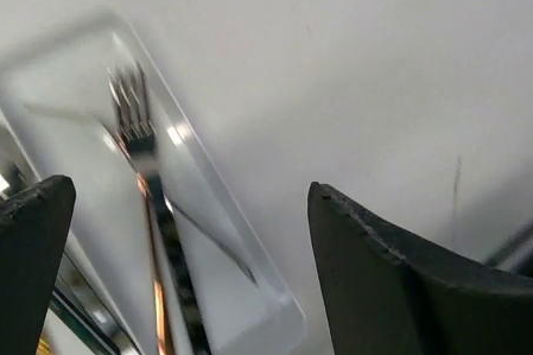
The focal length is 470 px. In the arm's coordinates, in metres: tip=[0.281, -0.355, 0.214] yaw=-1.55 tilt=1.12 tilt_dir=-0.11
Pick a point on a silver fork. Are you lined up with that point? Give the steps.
Silver fork: at (137, 137)
Where the gripper would land, going straight down: (127, 217)
Gap right in the image ~ 0.003 m
Gap up in the image ~ 0.057 m
Image right, in the arm's axes = (cos(yaw), sin(yaw)) = (cos(-1.55), sin(-1.55)) = (0.021, -1.000)
Image up, in the arm's axes = (-sin(yaw), cos(yaw)) = (1.000, 0.021)
Move = gap right * image right + gap up * image up = 0.003 * (0.021, -1.000) + 0.057 * (1.000, 0.021) = (0.057, -0.002) m
Goal = tip + move = (0.281, -0.355) + (0.057, -0.002) = (0.338, -0.357) m
Length of the move = sqrt(0.057**2 + (-0.002)**2) = 0.057 m
Lined up (within 0.02 m)? 0.057 >= 0.02, so no
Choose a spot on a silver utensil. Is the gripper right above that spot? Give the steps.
Silver utensil: at (46, 111)
Where the gripper would land, going straight down: (127, 217)
Gap right in the image ~ -0.060 m
Gap up in the image ~ 0.073 m
Image right, in the arm's axes = (cos(yaw), sin(yaw)) = (cos(-1.55), sin(-1.55)) = (0.021, -1.000)
Image up, in the arm's axes = (-sin(yaw), cos(yaw)) = (1.000, 0.021)
Move = gap right * image right + gap up * image up = -0.060 * (0.021, -1.000) + 0.073 * (1.000, 0.021) = (0.072, 0.062) m
Goal = tip + move = (0.281, -0.355) + (0.072, 0.062) = (0.353, -0.293) m
Length of the move = sqrt(0.072**2 + 0.062**2) = 0.095 m
Lined up (within 0.02 m)? 0.095 >= 0.02, so no
